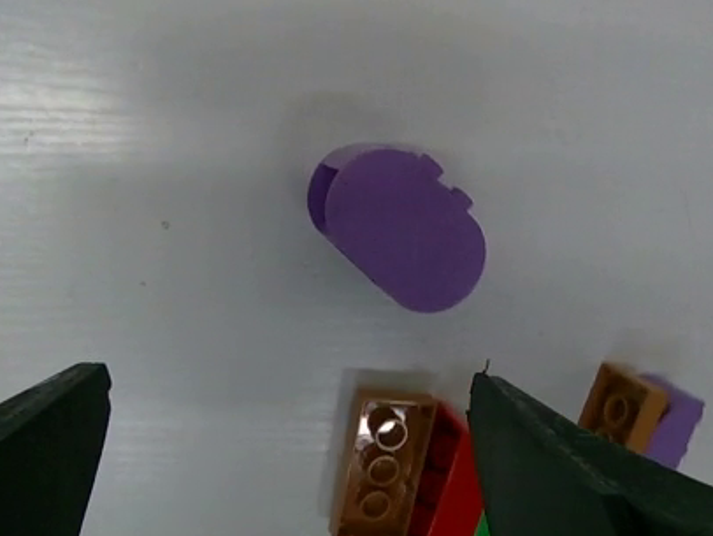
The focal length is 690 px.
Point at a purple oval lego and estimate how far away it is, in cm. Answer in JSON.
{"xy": [401, 227], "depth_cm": 22.8}
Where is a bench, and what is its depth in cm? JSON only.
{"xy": [16, 90], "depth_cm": 22.2}
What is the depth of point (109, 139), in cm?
23.1
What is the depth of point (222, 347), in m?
0.259
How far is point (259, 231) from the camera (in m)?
0.250
